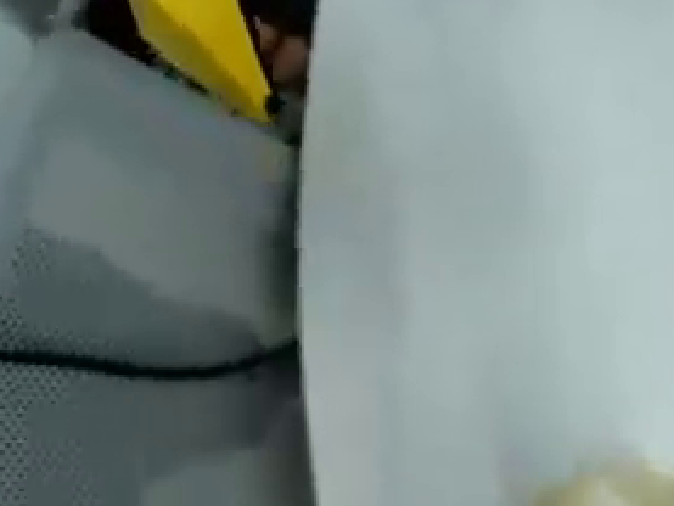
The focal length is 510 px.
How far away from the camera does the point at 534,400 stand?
0.208 metres

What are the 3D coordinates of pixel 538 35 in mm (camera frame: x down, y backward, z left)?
(-140, -285, -114)

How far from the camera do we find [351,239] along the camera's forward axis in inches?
10.65

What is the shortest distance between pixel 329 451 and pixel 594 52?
26.8 centimetres

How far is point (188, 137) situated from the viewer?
0.261 m

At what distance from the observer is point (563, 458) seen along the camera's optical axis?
0.194m

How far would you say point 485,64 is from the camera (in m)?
0.288

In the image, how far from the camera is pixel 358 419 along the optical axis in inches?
9.22

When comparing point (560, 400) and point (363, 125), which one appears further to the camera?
point (363, 125)

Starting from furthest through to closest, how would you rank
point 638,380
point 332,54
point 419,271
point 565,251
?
1. point 332,54
2. point 419,271
3. point 565,251
4. point 638,380

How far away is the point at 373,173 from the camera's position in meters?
0.282

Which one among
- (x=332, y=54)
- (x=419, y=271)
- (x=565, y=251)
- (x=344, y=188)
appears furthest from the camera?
(x=332, y=54)

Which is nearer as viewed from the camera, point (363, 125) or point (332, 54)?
point (363, 125)

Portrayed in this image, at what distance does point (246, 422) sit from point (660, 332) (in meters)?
0.213

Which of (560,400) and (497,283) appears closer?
(560,400)

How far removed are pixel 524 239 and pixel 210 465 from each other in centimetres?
19.4

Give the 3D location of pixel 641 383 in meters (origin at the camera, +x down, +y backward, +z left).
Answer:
(0.057, -0.193, -0.132)

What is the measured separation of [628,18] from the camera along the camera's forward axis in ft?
0.889

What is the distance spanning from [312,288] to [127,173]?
0.371 feet

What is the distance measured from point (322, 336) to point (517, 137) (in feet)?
0.477

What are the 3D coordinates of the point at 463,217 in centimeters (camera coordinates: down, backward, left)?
(-1.8, -25.3, -6.3)

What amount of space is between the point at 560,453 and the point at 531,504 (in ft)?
0.087

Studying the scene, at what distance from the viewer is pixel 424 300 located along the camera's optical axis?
244 mm
